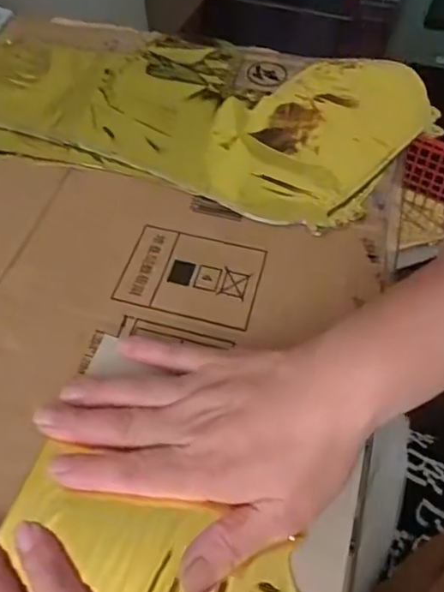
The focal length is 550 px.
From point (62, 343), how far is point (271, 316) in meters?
0.130

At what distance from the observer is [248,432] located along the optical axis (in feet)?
0.903

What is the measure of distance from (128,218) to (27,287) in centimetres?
8.4

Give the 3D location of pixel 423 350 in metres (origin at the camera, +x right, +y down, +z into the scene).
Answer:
(0.102, 0.027, 0.277)

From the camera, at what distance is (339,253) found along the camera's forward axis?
0.377 metres

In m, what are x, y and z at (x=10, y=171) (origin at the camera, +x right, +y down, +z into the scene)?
(-0.165, -0.098, 0.424)

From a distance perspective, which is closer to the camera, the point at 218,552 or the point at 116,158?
the point at 218,552

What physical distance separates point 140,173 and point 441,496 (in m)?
0.342

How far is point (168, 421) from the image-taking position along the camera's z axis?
294 millimetres

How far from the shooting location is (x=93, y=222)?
39.6cm

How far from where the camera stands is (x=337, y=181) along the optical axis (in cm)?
41.6

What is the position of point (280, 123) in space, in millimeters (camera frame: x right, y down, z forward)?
(48, -142, 436)

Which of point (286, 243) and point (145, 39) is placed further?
point (145, 39)

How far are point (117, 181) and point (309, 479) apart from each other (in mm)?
261

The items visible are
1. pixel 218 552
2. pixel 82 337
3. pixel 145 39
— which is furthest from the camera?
pixel 145 39

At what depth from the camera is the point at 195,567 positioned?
0.847ft

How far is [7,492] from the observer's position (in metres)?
0.304

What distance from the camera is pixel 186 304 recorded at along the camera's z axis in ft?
1.168

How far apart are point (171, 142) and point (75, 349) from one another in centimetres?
19.7

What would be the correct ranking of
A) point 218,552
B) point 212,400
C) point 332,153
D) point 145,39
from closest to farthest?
point 218,552
point 212,400
point 332,153
point 145,39

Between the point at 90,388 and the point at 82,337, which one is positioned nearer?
the point at 90,388

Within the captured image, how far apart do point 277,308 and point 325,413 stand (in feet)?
0.318

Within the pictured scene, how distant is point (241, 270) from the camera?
14.50 inches
